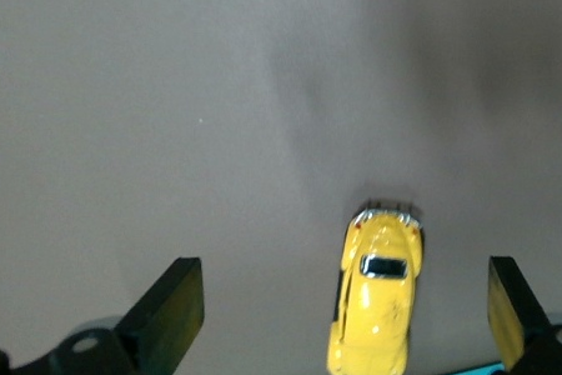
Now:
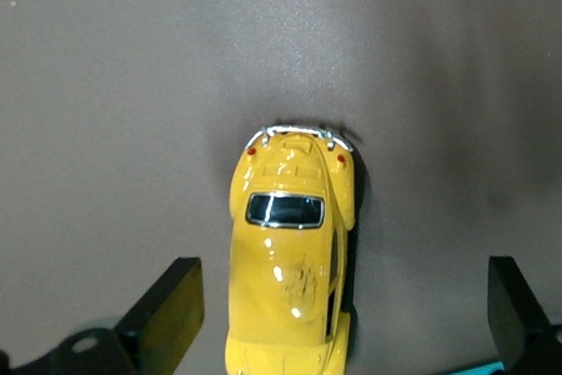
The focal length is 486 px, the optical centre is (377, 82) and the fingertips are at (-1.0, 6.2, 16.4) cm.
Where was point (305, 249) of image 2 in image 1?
[396, 292]
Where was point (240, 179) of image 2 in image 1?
[355, 242]
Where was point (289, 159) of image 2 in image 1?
[383, 233]
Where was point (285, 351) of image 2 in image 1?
[373, 354]
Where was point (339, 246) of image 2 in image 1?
[411, 288]
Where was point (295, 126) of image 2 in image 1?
[383, 205]
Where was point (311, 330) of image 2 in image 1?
[395, 341]
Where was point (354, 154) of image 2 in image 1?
[421, 228]
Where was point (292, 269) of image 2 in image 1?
[389, 304]
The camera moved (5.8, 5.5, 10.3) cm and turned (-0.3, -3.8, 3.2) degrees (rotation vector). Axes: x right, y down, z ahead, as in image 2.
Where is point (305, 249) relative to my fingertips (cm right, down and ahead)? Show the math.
In image 1: (396, 292)
Lens distortion: small
Without the rotation = (396, 292) rotated by (0.3, 3.8, -3.2) degrees = (440, 288)
Shift in x = 440 - 305 = 135 px
Pixels from centre = 440 - 377 = 63 px
Depth = (focal length * move right - pixels from centre * move ahead) / shift = (486 * 5.8 - 63 * 10.3) / 135 = (2818.8 - 648.9) / 135 = 2169.9 / 135 = 16.1 cm
Right of the camera = (x - centre x) * depth / focal length = (305 - 377) * 16.1 / 486 = -2.4 cm
Down from the camera = (y - centre y) * depth / focal length = (249 - 82) * 16.1 / 486 = 5.5 cm
Offset = (right, down, depth) - fingertips = (-2.4, 5.5, 16.1) - (-1.0, 6.2, 16.4) = (-1.4, -0.7, -0.3) cm
Between the fingers? yes
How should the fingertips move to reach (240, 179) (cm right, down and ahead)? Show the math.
In image 1: (355, 242)
Lens distortion: small
Without the rotation = (355, 242) rotated by (0.3, 3.8, -3.2) degrees = (396, 239)
Shift in x = 396 - 240 = 156 px
Pixels from centre = 396 - 377 = 19 px
Depth = (focal length * move right - pixels from centre * move ahead) / shift = (486 * 5.8 - 19 * 10.3) / 156 = (2818.8 - 195.7) / 156 = 2623.1 / 156 = 16.8 cm
Right of the camera = (x - centre x) * depth / focal length = (240 - 377) * 16.8 / 486 = -4.7 cm
Down from the camera = (y - centre y) * depth / focal length = (179 - 82) * 16.8 / 486 = 3.4 cm
Offset = (right, down, depth) - fingertips = (-4.7, 3.4, 16.8) - (-1.0, 6.2, 16.4) = (-3.7, -2.8, 0.4) cm
Between the fingers? no
